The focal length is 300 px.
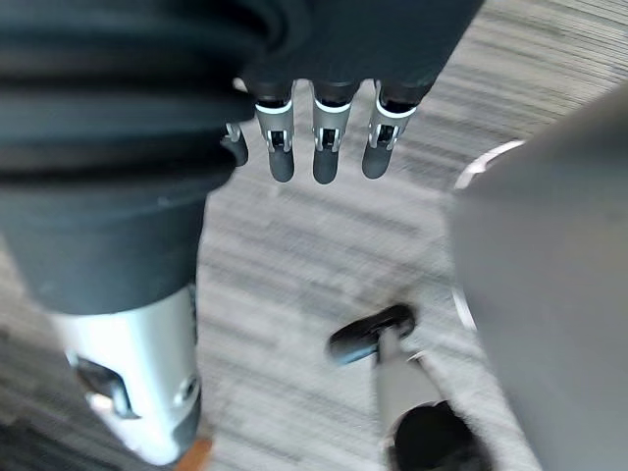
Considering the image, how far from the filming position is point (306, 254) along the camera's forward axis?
602 millimetres

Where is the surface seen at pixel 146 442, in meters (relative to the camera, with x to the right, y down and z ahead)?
(-0.050, 0.061, 0.093)

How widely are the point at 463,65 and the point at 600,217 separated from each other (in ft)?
1.751

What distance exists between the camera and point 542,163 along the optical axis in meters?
0.167

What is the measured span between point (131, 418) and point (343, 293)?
53.1 cm

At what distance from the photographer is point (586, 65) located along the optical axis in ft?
1.663

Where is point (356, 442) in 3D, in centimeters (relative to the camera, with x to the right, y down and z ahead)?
(10.4, 40.3, 61.2)

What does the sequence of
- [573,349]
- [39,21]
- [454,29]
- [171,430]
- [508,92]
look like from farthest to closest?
[508,92], [573,349], [171,430], [454,29], [39,21]

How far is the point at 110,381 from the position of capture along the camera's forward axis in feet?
0.224

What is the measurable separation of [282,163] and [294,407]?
60.8cm

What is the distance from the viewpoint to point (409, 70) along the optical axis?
6.9 cm

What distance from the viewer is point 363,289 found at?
0.588 m

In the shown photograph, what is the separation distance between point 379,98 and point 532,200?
4.74 inches

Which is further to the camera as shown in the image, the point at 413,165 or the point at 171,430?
the point at 413,165

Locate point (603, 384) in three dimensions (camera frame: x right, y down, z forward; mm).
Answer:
(123, 57, 120)

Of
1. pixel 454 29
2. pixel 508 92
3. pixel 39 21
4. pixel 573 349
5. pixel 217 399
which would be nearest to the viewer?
pixel 39 21

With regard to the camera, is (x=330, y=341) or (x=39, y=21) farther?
(x=330, y=341)

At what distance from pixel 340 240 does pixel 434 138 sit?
0.256 metres

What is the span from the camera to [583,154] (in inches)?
5.45

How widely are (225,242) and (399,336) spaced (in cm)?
39.2

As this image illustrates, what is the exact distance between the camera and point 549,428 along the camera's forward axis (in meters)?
0.147

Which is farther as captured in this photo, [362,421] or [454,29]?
[362,421]

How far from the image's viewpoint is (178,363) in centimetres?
7.9
